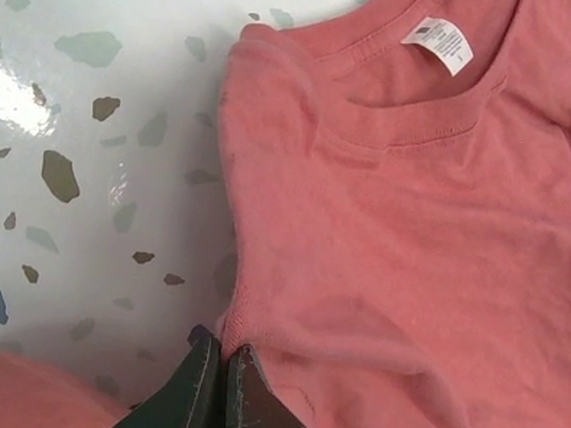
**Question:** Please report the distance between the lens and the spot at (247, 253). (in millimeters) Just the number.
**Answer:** 194

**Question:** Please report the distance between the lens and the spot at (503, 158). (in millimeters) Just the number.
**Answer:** 306

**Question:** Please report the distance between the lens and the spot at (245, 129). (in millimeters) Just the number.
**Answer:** 197

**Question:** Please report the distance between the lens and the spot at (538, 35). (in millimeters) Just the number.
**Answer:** 317

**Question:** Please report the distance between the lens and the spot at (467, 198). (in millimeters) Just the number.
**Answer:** 296

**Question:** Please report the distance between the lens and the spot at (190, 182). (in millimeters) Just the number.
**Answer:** 243

